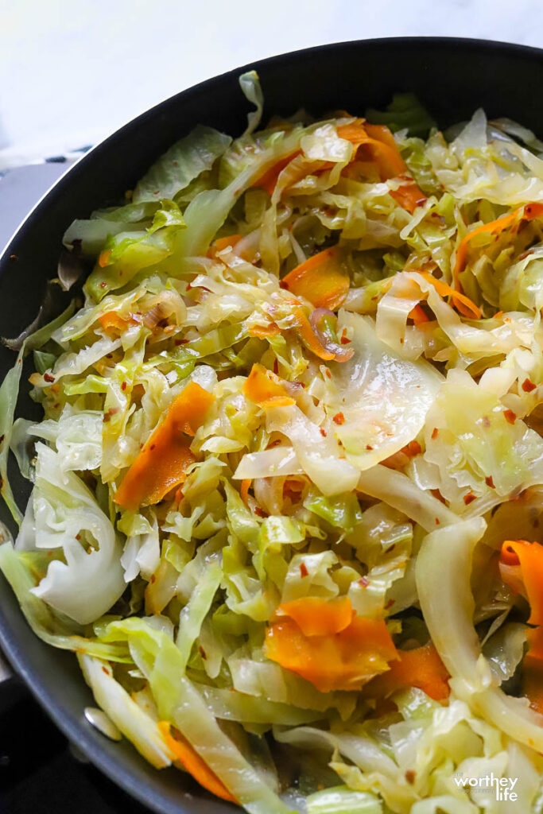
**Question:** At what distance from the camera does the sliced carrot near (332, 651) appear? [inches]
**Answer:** It's roughly 14.5 in from the lens.

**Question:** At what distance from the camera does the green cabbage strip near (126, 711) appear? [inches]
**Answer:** It's roughly 14.4 in from the lens.

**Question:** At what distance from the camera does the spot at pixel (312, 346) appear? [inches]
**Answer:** It's roughly 17.0 in from the lens.

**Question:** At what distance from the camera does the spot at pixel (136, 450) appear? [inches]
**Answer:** It's roughly 16.2 in from the lens.

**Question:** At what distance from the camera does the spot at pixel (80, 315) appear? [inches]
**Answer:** It's roughly 17.7 in from the lens.

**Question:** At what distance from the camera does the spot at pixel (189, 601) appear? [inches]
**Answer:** It's roughly 15.4 in from the lens.

